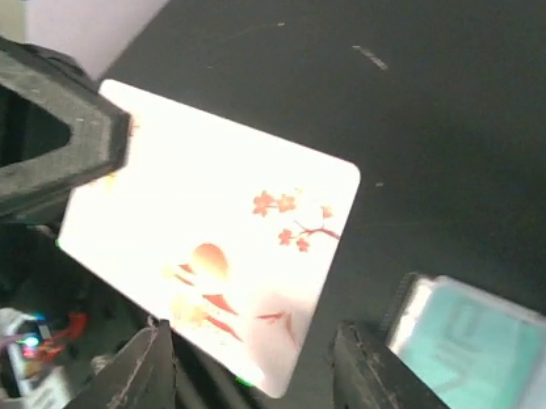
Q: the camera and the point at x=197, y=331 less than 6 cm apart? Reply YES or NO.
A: NO
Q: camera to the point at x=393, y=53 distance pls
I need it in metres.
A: 0.385
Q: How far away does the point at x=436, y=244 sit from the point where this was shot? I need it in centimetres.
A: 30.2
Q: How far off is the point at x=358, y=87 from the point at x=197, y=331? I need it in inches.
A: 11.9
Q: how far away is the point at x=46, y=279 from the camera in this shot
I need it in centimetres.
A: 37.3
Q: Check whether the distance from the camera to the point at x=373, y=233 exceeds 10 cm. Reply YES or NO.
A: YES
